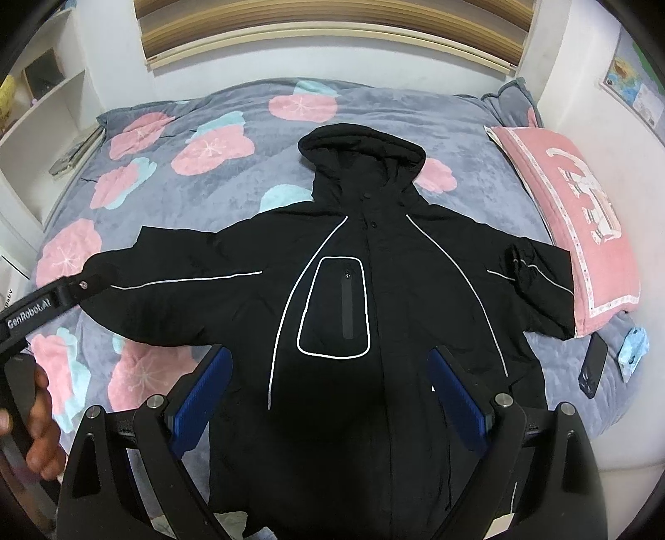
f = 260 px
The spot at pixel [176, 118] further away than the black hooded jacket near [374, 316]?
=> Yes.
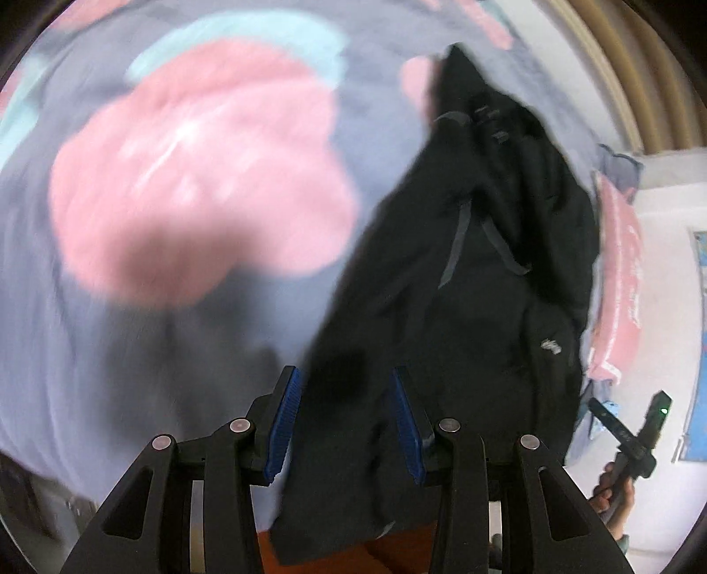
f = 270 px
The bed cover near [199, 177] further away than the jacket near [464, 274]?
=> No.
